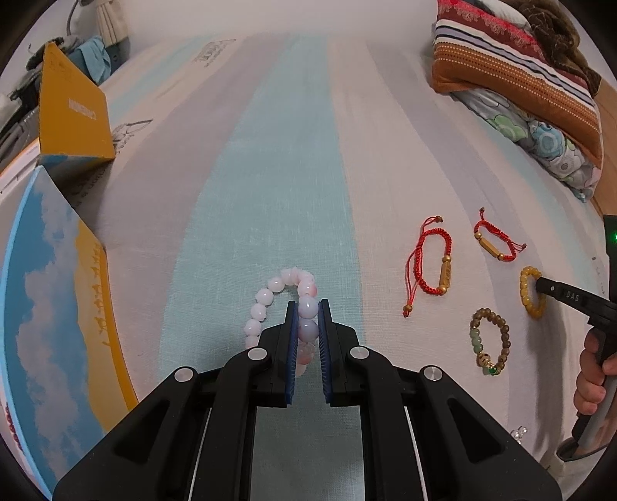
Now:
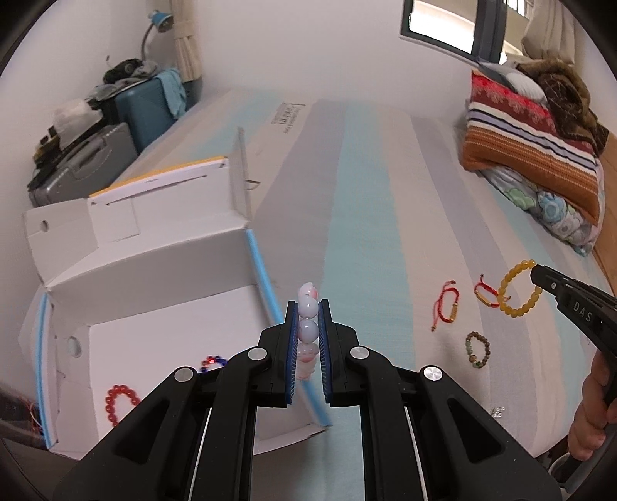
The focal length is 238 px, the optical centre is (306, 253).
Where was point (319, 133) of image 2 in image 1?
[245, 61]
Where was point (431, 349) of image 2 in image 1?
[405, 353]
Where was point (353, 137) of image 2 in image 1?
[288, 60]
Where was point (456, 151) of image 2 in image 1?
[424, 76]
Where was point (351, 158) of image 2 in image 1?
[279, 77]
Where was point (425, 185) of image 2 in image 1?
[384, 99]
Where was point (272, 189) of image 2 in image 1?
[163, 123]
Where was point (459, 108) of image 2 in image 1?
[426, 36]
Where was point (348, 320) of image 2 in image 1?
[224, 304]
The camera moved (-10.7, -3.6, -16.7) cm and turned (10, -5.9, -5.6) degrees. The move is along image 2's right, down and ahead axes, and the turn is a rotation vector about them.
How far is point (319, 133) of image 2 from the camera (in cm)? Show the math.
Match in image 1: (245, 61)
Lens distortion: too large to triangulate
Estimated depth ≈ 74.3 cm
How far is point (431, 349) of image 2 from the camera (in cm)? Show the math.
Match in image 1: (405, 353)
Lens distortion: too large to triangulate
Estimated depth ≈ 29.7 cm
